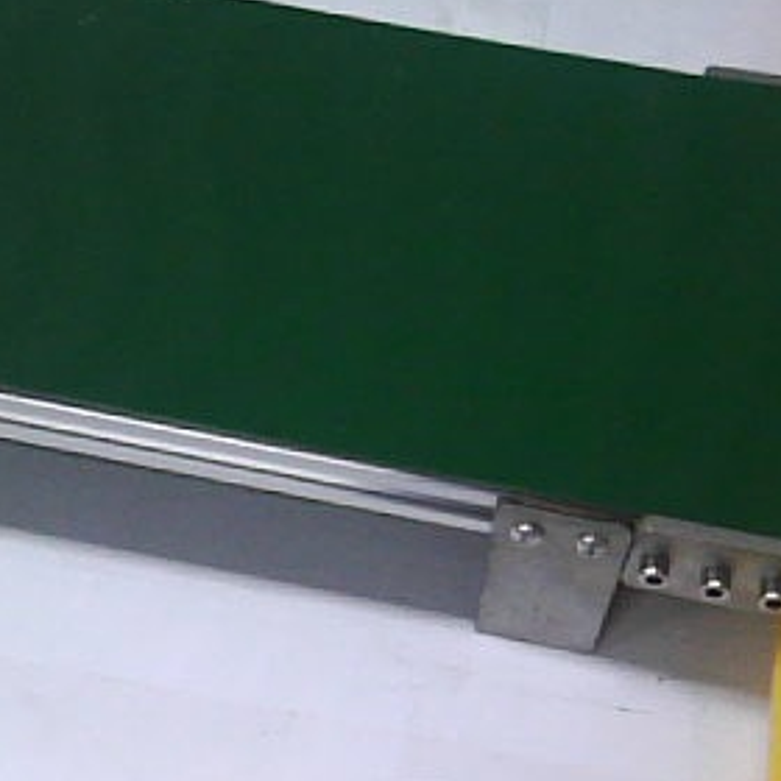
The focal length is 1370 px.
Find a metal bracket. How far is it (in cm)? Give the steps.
Pixel: (553, 562)
Edges: (490, 564), (615, 591)
Size in pixels = √((615 - 490)² + (591 - 564)²) = 128 px
True size ≈ 3.2 cm
Depth = focal length · true size / size in pixels = 1370 · 3.2 / 128 = 34.2 cm
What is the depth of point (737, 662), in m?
0.381
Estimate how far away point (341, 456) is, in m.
0.330
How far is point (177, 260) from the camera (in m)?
0.358
